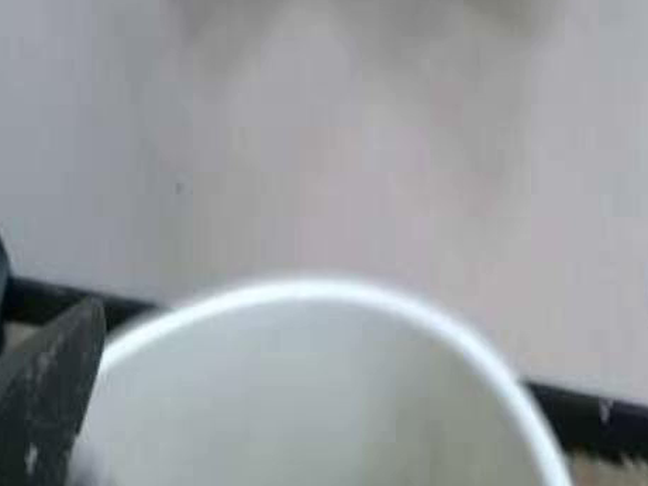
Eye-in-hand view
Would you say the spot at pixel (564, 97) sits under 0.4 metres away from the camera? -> No.
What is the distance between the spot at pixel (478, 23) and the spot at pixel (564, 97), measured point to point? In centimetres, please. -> Roughly 7.4 centimetres.
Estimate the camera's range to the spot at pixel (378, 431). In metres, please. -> Roughly 0.370 metres.
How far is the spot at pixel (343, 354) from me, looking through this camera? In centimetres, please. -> Roughly 36.5 centimetres.
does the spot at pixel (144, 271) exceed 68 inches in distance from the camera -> No.
